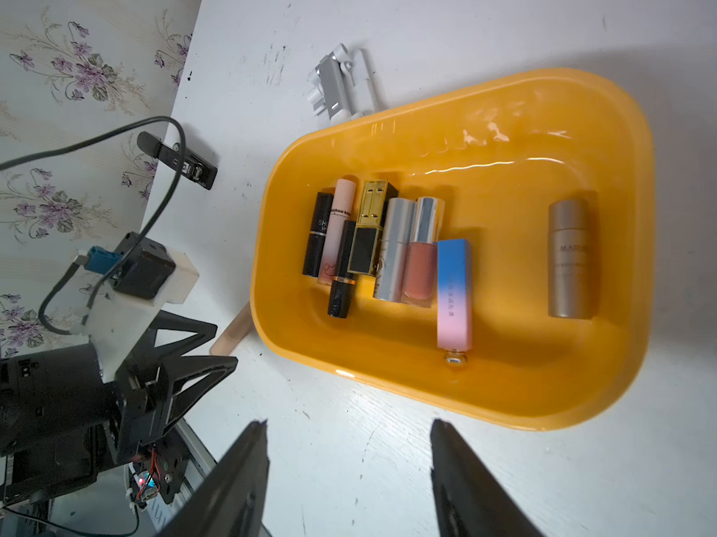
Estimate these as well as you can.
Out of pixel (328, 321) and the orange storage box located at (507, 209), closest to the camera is the orange storage box located at (507, 209).
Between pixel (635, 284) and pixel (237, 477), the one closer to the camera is pixel (237, 477).
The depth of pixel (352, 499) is 0.248m.
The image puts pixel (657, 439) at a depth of 0.164m.
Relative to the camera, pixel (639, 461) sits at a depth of 0.166m.
